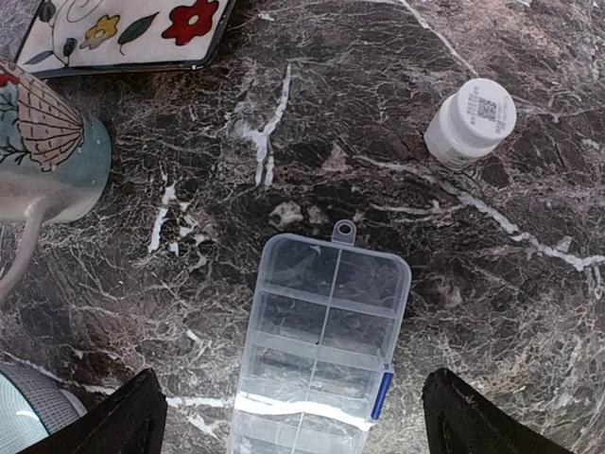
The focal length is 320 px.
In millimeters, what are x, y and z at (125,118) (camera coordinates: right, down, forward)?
(-106, -68, 177)

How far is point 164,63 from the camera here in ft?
0.514

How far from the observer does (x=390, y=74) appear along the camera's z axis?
0.155 m

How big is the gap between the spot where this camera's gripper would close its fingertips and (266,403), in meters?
0.075

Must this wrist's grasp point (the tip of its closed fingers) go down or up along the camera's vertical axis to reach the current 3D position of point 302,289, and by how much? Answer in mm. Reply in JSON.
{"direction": "up", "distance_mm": 22}

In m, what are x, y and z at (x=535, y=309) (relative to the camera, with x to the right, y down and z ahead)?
(0.130, 0.044, 0.137)

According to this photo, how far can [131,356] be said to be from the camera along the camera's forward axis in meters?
0.167

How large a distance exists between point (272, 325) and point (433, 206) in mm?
99

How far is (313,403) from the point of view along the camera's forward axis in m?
0.151

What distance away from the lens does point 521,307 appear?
0.139 m

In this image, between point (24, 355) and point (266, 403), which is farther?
point (24, 355)

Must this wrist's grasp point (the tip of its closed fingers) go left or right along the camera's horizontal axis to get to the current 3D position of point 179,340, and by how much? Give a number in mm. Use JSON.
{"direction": "left", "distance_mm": 63}

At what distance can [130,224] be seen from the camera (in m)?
0.172

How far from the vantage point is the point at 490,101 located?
0.099 m

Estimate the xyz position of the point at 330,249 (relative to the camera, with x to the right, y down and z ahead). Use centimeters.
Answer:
(1.8, 1.0, 15.5)

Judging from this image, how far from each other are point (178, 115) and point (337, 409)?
183mm

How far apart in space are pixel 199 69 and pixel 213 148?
0.053 metres

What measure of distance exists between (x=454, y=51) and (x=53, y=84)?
0.286 metres

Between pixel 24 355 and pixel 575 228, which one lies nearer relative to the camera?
pixel 575 228

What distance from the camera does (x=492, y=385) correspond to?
13.8 cm

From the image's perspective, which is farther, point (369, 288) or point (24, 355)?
point (24, 355)

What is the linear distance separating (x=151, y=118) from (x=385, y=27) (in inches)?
5.79

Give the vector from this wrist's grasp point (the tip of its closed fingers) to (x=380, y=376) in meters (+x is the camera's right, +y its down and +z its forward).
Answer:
(0.042, 0.021, 0.051)

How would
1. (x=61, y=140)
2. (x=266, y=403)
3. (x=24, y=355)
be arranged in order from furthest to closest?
(x=24, y=355) > (x=266, y=403) > (x=61, y=140)

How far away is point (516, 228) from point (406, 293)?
69 mm

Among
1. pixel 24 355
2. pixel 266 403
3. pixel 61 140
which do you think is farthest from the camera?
pixel 24 355

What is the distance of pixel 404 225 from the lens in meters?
0.151
